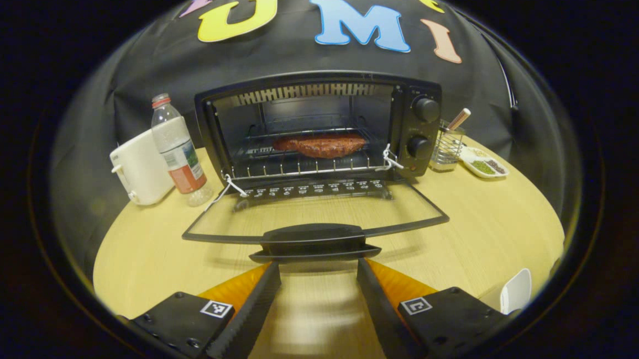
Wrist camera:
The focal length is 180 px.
Give an estimate of the distance between the point at (377,164) and the door at (313,235). In mm, please. Answer in a sentence. Answer: The 3D distance between the point at (377,164) and the door at (313,235) comes to 193 mm.
The point at (297,209) or the door at (313,235): which one is nearer the camera? Answer in a sentence. Answer: Between the door at (313,235) and the point at (297,209), the nearer to the camera turns out to be the door at (313,235).
Looking at this photo, what's the depth of the point at (440,112)? In mm, please. Answer in a sentence. Answer: The point at (440,112) has a depth from the camera of 205 mm.
Is the point at (406,283) in front of the point at (377,164), as seen from the camera? Write 1 for yes and 0 for no. Answer: 1
Can you tell if the point at (408,110) is more than 500 mm away from the camera? Write 1 for yes and 0 for no. Answer: 0
